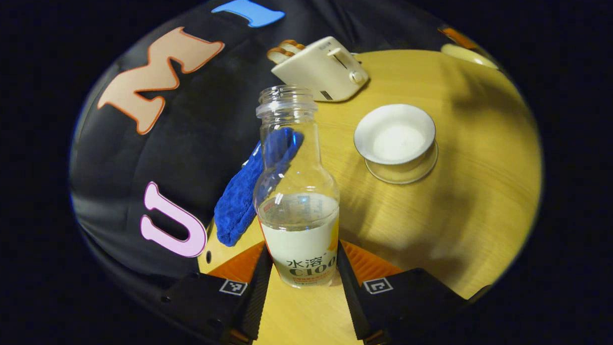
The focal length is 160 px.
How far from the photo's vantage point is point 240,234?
0.29 m

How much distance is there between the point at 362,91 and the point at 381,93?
0.162ft

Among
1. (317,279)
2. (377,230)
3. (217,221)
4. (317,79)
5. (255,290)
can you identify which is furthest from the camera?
(217,221)

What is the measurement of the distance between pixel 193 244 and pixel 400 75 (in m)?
0.79

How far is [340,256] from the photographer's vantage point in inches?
4.11

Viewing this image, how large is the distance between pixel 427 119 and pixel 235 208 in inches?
14.30

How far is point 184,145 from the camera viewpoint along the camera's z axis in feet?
1.07

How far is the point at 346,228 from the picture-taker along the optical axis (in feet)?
0.56

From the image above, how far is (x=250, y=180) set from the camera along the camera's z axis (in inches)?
12.73

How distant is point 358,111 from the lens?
26.6 centimetres

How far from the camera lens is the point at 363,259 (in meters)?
0.09

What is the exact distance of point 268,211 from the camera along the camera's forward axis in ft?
0.28

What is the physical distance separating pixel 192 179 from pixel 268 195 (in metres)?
0.43

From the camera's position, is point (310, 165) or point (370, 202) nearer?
point (310, 165)

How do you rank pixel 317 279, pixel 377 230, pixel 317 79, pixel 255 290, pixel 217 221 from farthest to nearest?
pixel 217 221, pixel 317 79, pixel 377 230, pixel 317 279, pixel 255 290

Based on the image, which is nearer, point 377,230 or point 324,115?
point 377,230

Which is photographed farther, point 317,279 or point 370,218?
point 370,218

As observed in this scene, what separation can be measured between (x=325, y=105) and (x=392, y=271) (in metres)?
0.38

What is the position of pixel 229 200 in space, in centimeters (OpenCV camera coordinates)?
(-18.3, 7.5, 34.3)

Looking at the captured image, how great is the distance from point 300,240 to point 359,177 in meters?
0.14

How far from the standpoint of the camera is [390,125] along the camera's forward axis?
0.15m

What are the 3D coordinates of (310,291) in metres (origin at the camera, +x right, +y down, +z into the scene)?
(0.006, 0.166, 0.145)

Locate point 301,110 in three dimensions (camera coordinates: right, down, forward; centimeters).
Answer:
(-0.2, -3.8, 7.9)
